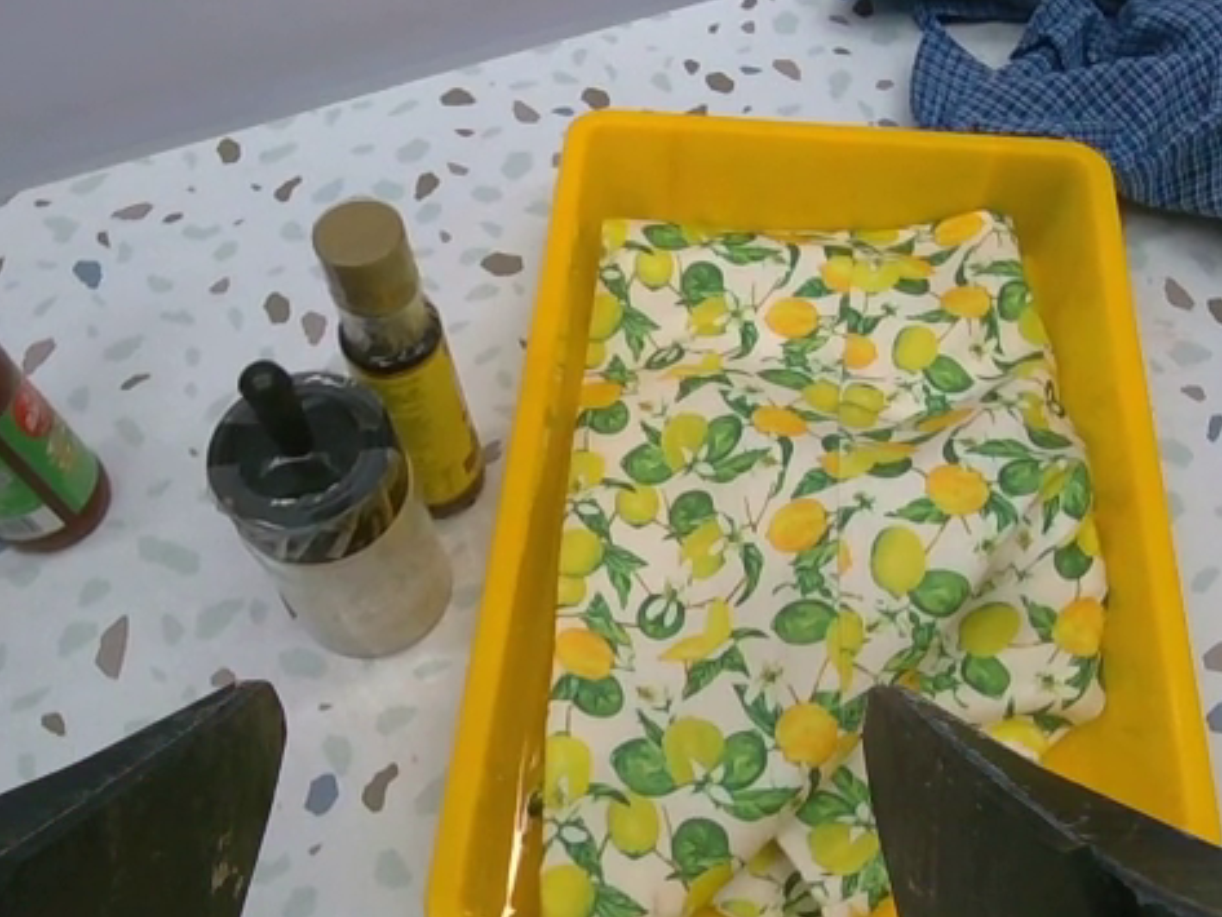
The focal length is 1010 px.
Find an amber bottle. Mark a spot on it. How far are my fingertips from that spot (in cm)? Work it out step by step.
Where the fingertips would meet: pixel (570, 709), depth ~ 14.8 cm
Amber bottle: pixel (399, 355), depth ~ 34.6 cm
Forward = object depth - fingertip depth = 34.6 - 14.8 = 19.8 cm
Right of the fingertips ~ -7.0 cm
Down from the fingertips ~ -8.9 cm
Total distance = sqrt(forward**2 + right**2 + down**2) = sqrt(19.8**2 + (-7.0)**2 + (-8.9)**2) = 22.8 cm
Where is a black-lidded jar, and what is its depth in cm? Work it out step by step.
Location: (329, 510)
Edge pixels: (255, 557), (404, 455)
Apparent span = sqrt((404 - 255)**2 + (557 - 455)**2) = 181 px
Actual span ~ 5.9 cm
Depth = focal length * actual span / apparent span = 1010 * 5.9 / 181 = 32.9 cm
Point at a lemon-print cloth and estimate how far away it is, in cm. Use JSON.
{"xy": [817, 538], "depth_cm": 36.8}
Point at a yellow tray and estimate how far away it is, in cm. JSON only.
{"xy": [817, 161], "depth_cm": 46.9}
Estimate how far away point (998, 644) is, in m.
0.39
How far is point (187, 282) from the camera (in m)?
0.50
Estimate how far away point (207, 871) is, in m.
0.12
